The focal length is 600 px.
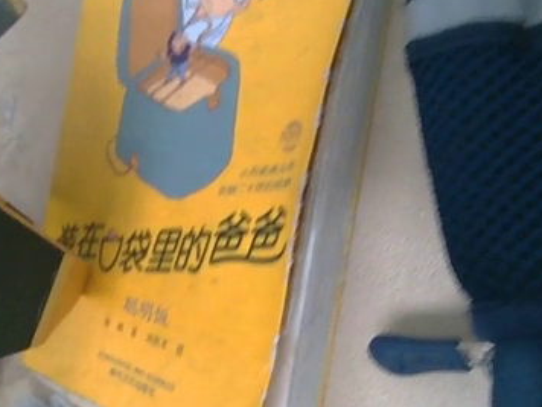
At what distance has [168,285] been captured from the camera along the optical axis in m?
0.203

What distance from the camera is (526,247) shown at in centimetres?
12.4

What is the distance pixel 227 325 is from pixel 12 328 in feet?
0.239

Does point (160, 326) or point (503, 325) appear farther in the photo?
point (160, 326)

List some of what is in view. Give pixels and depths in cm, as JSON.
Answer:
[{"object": "book", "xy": [200, 131], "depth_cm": 20.9}]

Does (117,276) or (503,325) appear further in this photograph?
(117,276)

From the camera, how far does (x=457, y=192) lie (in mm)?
134

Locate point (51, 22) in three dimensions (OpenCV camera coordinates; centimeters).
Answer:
(-11.2, -9.2, 30.2)

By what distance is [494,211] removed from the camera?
12.8 centimetres

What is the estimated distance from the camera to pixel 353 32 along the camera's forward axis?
18.0 centimetres

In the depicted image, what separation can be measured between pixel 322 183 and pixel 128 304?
0.292ft

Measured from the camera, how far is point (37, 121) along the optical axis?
0.295 metres

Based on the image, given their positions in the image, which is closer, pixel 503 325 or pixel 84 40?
pixel 503 325

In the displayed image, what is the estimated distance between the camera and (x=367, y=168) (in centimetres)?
18.8

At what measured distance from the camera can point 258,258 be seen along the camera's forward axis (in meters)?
0.178

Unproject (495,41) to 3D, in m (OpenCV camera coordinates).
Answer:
(0.048, -0.035, 0.133)

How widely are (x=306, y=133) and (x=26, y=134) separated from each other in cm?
18.1

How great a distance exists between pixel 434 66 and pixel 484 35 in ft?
0.040
